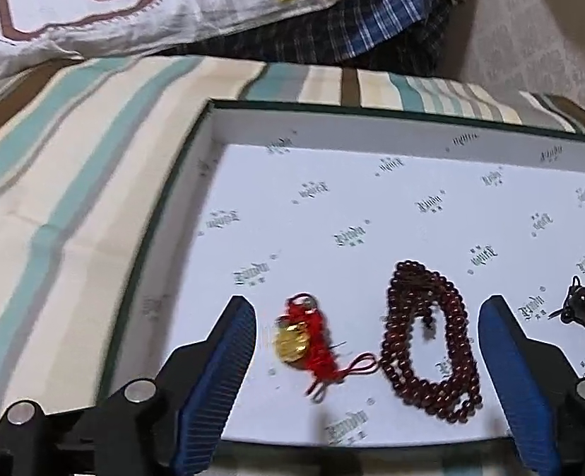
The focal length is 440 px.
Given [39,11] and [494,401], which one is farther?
[39,11]

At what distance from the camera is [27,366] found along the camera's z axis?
18.1 cm

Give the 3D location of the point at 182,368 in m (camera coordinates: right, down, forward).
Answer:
(-0.025, 0.029, 0.091)

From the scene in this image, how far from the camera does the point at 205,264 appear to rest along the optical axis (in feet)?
0.749

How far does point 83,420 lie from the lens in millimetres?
77

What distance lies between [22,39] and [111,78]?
0.198 m

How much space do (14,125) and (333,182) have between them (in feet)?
0.951

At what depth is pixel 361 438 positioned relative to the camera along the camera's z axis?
0.543 feet

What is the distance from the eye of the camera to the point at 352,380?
18.4 centimetres

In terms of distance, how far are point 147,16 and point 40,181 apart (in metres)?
0.356

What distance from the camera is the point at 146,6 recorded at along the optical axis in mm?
523

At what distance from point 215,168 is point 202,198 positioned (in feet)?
0.095

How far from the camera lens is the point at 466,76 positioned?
0.959 meters

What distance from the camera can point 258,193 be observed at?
26.5 cm

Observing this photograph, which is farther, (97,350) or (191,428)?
(97,350)

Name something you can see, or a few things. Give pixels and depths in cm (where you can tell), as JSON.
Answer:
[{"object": "dark red bead strand", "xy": [429, 341]}, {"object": "red-corded gold charm", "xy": [302, 341], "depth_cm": 18.6}, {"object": "white tray", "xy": [439, 193], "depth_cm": 26.8}]

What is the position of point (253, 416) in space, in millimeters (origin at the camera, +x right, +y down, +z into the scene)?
(-18, 75, 173)

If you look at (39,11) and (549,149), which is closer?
(549,149)
